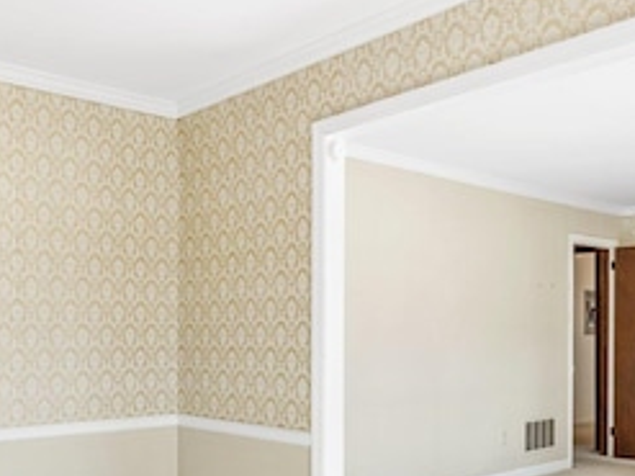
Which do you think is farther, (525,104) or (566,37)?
(525,104)

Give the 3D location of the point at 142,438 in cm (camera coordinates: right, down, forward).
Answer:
(-97, 112, 406)

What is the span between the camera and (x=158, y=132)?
4.38m

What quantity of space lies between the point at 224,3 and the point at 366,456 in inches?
135

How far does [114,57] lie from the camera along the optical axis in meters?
3.75

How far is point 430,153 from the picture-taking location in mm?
6011

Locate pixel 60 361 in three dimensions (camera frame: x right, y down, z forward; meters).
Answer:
(-1.34, 0.63, 3.77)

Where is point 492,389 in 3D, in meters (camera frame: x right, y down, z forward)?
(1.45, 1.32, 6.78)

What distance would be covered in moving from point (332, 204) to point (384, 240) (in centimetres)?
222

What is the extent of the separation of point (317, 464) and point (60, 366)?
4.64 ft

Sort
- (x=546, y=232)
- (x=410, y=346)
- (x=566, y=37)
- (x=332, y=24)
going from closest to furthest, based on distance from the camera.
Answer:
(x=566, y=37)
(x=332, y=24)
(x=410, y=346)
(x=546, y=232)

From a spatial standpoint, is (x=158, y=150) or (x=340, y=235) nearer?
(x=340, y=235)

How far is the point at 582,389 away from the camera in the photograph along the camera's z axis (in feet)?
33.6

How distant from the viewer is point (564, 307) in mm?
7738

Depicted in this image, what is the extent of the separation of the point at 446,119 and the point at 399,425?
2.23 m

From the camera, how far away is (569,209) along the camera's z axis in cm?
803

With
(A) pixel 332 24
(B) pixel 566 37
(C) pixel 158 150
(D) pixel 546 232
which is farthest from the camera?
(D) pixel 546 232

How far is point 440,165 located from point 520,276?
149 centimetres

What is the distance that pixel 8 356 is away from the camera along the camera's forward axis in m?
3.56

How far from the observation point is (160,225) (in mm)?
4309

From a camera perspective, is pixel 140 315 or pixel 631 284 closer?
pixel 140 315

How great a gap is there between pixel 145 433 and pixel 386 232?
99.5 inches

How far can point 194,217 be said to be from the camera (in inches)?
170
